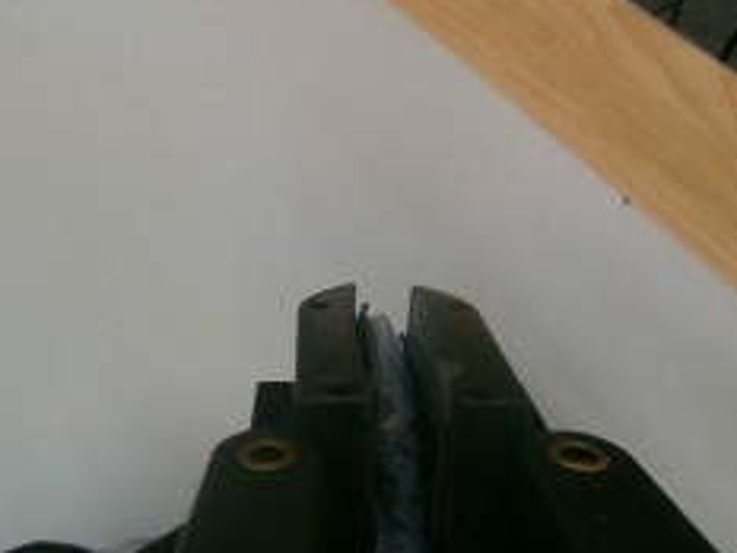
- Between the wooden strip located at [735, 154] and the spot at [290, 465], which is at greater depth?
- The wooden strip located at [735, 154].
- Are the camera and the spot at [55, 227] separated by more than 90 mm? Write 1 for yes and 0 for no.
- 1
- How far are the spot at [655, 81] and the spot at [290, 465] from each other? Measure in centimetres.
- Somewhere around 27.0 cm.
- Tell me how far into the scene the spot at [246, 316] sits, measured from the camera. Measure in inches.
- It's about 8.1 in away.
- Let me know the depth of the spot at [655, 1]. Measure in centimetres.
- About 129.7 cm from the camera.
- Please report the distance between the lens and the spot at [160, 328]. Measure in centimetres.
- 20.4 cm from the camera.
